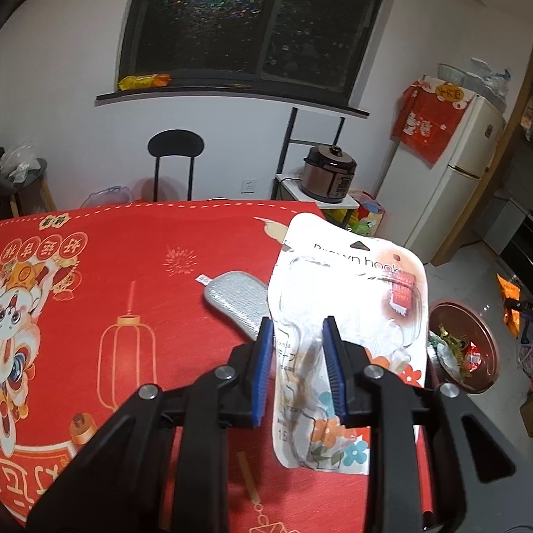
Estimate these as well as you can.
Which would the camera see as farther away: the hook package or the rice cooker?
rice cooker

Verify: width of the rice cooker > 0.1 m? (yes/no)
yes

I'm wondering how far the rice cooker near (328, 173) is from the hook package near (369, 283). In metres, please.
1.150

